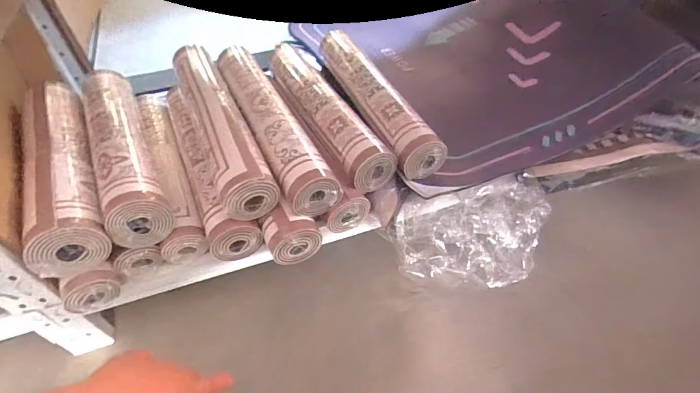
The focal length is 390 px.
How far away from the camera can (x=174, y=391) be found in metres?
0.341

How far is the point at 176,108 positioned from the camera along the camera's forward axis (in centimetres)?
88.7

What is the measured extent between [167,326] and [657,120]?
1.194 metres

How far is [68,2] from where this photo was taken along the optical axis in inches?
46.32

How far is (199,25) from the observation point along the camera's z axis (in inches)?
62.68

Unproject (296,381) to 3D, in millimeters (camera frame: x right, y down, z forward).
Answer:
(-108, 374, 792)

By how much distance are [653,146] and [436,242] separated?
576mm

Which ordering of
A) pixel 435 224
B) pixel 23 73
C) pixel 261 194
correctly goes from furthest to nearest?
pixel 23 73 > pixel 435 224 > pixel 261 194

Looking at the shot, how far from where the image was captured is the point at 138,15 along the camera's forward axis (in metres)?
1.493

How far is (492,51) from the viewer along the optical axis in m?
1.010

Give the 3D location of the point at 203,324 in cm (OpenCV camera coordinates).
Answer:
(-32.3, 28.4, 86.4)

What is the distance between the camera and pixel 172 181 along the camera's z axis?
0.769m

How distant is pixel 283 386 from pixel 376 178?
46.2 centimetres

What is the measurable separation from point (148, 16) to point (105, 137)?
40.78 inches

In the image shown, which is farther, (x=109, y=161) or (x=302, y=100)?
(x=302, y=100)

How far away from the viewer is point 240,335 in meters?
0.852

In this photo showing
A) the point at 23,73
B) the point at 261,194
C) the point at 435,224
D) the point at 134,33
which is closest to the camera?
the point at 261,194

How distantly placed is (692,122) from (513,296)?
1.900 feet

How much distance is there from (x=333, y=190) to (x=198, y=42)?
3.815 feet

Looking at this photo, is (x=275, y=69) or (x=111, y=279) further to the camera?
(x=275, y=69)

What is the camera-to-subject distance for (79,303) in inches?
24.65

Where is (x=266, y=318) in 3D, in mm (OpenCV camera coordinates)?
(-184, 267, 857)

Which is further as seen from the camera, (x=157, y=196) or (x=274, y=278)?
(x=274, y=278)
